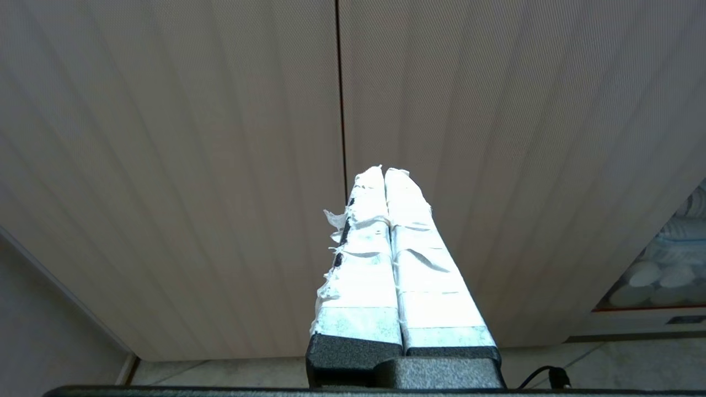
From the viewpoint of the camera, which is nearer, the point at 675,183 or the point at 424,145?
the point at 424,145

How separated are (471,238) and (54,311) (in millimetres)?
651

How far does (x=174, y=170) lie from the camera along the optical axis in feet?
1.241

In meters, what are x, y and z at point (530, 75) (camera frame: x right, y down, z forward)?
(0.156, -0.115, 0.316)

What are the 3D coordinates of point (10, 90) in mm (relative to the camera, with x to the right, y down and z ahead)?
(-305, -102, 314)

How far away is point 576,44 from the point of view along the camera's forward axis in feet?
0.980

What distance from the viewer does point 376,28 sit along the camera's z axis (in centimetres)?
28.4

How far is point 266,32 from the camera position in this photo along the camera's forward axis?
0.930 ft

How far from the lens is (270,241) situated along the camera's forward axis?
46.1 cm

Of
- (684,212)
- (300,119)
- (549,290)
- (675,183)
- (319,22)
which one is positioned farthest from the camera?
(684,212)

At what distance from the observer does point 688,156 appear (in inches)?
15.22

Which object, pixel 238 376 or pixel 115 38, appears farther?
pixel 238 376

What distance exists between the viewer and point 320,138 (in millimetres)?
354

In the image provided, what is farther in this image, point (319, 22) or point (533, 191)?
point (533, 191)

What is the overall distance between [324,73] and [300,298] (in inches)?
14.50

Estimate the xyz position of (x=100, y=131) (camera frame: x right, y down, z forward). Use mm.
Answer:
(-247, -72, 344)

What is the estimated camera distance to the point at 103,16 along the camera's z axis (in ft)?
0.894

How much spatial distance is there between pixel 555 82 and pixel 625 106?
3.21 inches

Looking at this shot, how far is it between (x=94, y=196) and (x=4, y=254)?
0.219 meters

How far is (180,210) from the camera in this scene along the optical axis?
1.379 feet

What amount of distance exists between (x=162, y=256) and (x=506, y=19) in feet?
1.577

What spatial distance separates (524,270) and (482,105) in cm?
30.0

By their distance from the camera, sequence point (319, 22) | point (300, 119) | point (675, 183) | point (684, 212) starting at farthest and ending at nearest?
point (684, 212) → point (675, 183) → point (300, 119) → point (319, 22)
